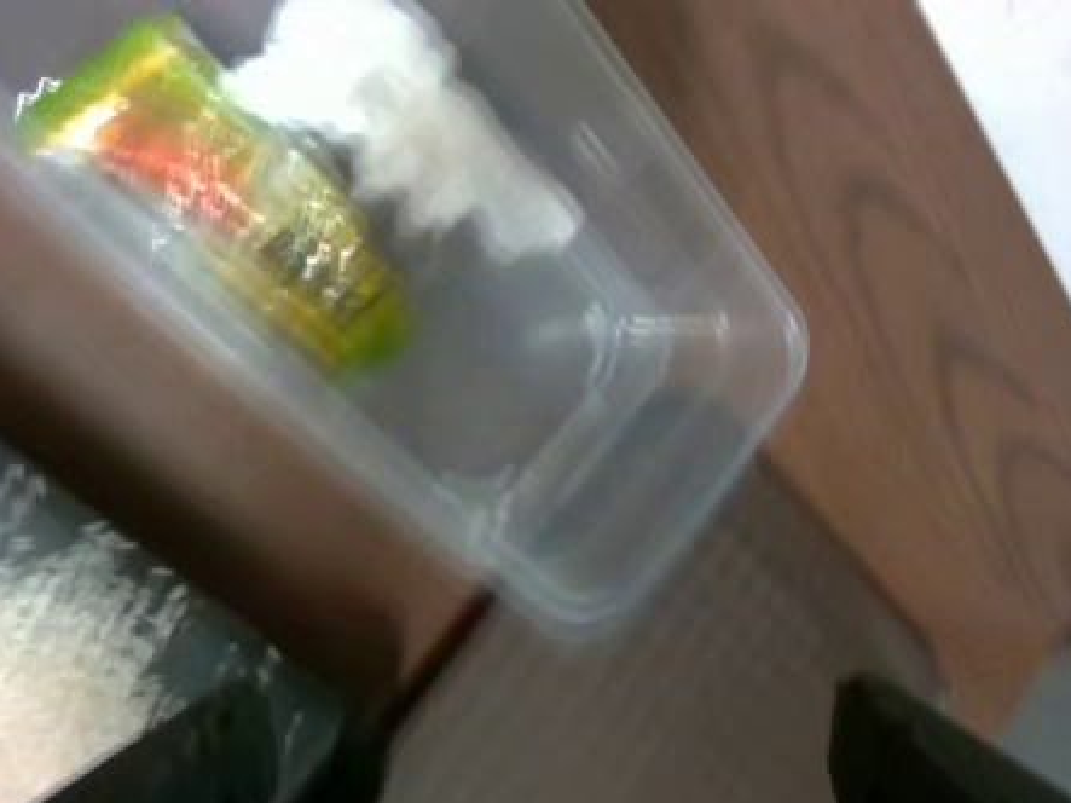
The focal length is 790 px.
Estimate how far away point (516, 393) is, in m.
0.33
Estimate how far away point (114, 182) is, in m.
0.25
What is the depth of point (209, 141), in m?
0.26
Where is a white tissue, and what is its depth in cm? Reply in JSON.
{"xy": [349, 76], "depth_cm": 29.0}
